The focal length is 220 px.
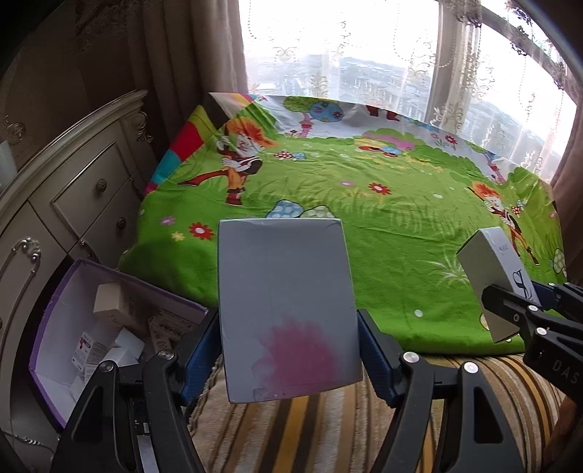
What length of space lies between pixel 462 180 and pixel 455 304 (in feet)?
1.219

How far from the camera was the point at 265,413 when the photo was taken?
118 mm

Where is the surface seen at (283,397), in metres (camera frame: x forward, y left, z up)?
(0.085, 0.002, -0.065)

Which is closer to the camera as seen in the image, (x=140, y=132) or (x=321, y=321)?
(x=321, y=321)

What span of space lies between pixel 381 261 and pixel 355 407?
181 mm

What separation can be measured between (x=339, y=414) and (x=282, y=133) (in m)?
0.564

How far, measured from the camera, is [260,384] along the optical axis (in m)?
0.085

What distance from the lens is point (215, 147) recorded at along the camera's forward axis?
39.1 centimetres

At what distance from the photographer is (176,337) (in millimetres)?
279

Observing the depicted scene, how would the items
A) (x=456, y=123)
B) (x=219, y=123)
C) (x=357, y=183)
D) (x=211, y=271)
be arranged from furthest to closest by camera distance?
(x=456, y=123)
(x=219, y=123)
(x=357, y=183)
(x=211, y=271)

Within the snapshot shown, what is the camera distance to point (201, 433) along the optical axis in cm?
11.4

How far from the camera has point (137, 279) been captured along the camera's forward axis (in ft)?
0.776

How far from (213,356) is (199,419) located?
93 millimetres

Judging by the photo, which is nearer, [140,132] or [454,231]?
[454,231]

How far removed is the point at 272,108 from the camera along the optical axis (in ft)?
1.779

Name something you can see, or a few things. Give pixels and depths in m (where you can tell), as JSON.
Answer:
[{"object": "green cartoon sheet", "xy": [364, 218], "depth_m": 0.304}, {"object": "purple open box", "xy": [54, 309]}]

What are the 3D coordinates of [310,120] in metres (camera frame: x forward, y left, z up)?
(0.550, -0.063, 0.364)

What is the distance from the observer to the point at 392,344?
0.083 meters
